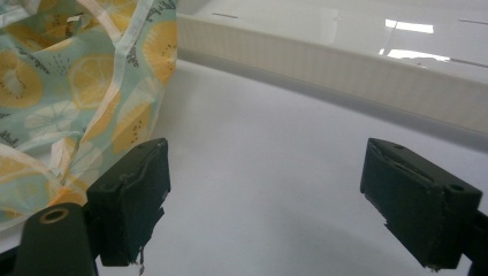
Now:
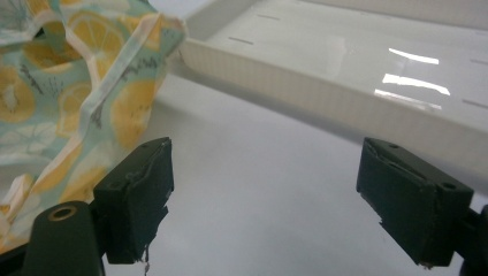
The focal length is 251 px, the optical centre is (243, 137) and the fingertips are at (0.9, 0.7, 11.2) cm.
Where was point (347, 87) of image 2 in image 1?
[342, 51]
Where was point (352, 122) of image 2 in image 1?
[351, 90]
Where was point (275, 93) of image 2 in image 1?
[268, 65]
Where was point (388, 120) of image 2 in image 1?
[388, 83]
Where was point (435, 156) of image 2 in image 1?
[438, 119]
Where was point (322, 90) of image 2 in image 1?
[319, 57]
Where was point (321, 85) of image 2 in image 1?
[318, 52]
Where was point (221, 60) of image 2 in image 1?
[211, 34]
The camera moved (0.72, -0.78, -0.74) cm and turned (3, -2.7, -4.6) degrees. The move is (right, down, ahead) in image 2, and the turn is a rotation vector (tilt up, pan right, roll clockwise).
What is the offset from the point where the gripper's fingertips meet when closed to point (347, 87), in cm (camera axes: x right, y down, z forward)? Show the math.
Same point in image 1: (342, 51)
Lens distortion: small
Without the rotation = (342, 51) rotated by (-3, 2.7, 4.6) degrees = (360, 73)
Shift in y = 73 − 87 = -14 px
Pixels from centre = 73 − 137 = -64 px
Depth = (focal length × move down − pixels from centre × move ahead) / shift = (251 × (-0.78) − (-64) × (-0.74)) / (-14) = (-195.78 − 47.36) / (-14) = -243.14 / (-14) = 17.4 cm
Right of the camera = (x − centre x) × depth / focal length = (347 − 243) × 17.4 / 251 = 7.2 cm
Down from the camera = (y − centre y) × depth / focal length = (87 − 137) × 17.4 / 251 = -3.5 cm
Offset = (right, down, depth) − fingertips = (7.2, -3.5, 17.4) − (0.9, 0.7, 11.2) = (6.3, -4.2, 6.2) cm
Is that point where the fingertips would close? no
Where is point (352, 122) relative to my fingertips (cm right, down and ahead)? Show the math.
Same point in image 1: (351, 90)
Lens distortion: small
Without the rotation = (351, 90) rotated by (-3, 2.7, 4.6) degrees = (367, 112)
Shift in x = 367 − 352 = 15 px
Pixels from centre = 367 − 243 = 124 px
Depth = (focal length × move right − pixels from centre × move ahead) / shift = (251 × 0.72 − 124 × (-0.74)) / 15 = (180.72 − (-91.76)) / 15 = 272.48 / 15 = 18.2 cm
Right of the camera = (x − centre x) × depth / focal length = (352 − 243) × 18.2 / 251 = 7.9 cm
Down from the camera = (y − centre y) × depth / focal length = (122 − 137) × 18.2 / 251 = -1.1 cm
Offset = (right, down, depth) − fingertips = (7.9, -1.1, 18.2) − (0.9, 0.7, 11.2) = (7.0, -1.8, 7.0) cm
Is that point where the fingertips would close? no
